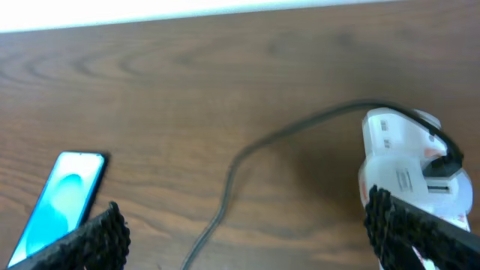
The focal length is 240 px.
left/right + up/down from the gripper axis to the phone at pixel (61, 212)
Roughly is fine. left by 21 cm / down by 13 cm
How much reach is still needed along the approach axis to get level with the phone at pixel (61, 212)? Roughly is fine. around 14 cm
